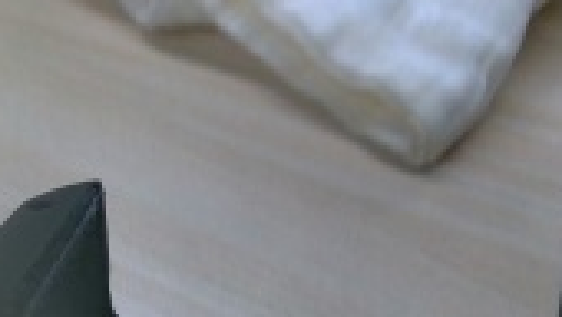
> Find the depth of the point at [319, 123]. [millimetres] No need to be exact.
From the viewpoint of this photo, the point at [319, 123] is 161 millimeters away.
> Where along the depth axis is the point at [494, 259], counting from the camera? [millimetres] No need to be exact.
From the viewpoint of this photo, the point at [494, 259] is 138 millimeters away.
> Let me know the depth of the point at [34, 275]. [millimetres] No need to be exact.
Relative to the camera, the point at [34, 275] sits at a depth of 74 millimeters.
